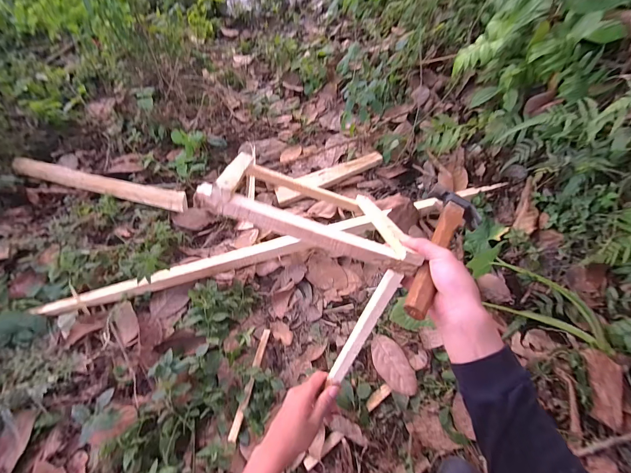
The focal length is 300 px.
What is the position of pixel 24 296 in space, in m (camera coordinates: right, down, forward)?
(-0.673, 0.140, 0.690)

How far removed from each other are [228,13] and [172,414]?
1.828 m

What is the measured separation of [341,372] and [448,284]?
0.225 m

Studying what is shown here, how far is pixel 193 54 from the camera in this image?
1041 mm

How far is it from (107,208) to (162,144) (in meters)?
0.301

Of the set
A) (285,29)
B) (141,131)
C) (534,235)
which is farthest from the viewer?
(285,29)

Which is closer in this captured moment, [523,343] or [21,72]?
[523,343]

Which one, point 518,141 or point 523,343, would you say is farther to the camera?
point 518,141

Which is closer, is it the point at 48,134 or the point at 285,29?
the point at 48,134

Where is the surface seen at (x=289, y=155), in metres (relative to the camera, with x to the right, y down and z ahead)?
(-0.088, -0.275, 1.017)

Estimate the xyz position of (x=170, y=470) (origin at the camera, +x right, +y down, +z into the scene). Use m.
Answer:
(-0.265, 0.425, 0.543)

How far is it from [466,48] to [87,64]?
1.364 m

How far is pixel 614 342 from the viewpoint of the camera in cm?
52.1

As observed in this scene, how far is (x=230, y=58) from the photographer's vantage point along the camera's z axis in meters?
1.283

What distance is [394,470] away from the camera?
54.8 cm

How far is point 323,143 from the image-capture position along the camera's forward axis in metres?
1.046

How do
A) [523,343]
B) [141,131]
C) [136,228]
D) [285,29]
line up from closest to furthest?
[523,343]
[136,228]
[141,131]
[285,29]

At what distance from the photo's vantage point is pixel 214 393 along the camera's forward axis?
0.614m

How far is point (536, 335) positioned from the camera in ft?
1.892

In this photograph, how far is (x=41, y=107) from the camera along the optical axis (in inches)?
40.65

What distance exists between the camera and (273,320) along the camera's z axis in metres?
0.744

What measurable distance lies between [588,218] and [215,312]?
0.822 m

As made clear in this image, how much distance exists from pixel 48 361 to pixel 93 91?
3.549ft
